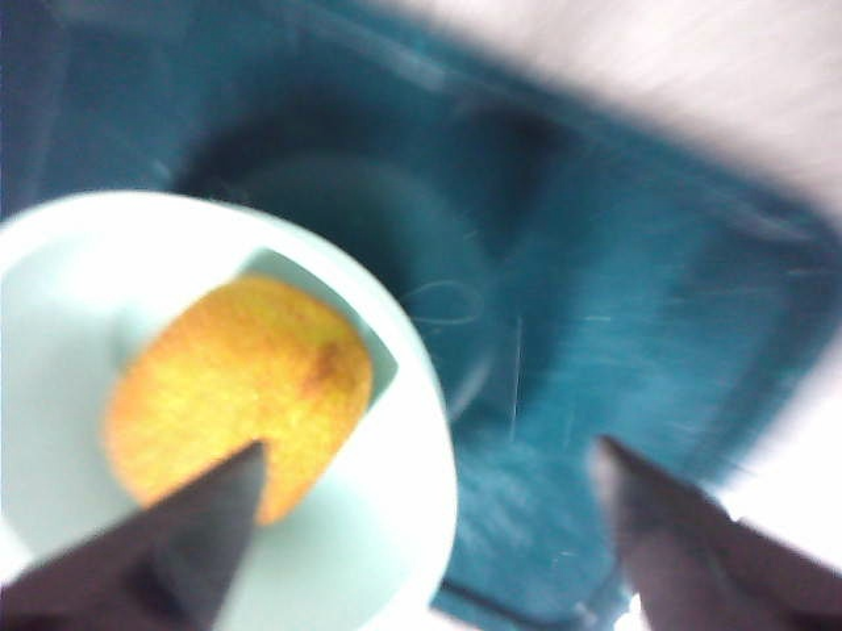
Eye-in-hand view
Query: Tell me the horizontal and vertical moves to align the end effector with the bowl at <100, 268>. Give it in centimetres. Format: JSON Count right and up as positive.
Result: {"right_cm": -7.9, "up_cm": 3.1}
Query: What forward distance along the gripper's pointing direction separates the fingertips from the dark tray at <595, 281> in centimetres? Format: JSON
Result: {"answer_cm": 5.2}
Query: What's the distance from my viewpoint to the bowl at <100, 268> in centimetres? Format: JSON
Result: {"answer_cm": 14.1}
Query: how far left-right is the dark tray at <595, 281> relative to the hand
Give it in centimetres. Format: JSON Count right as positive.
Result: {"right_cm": 4.4}
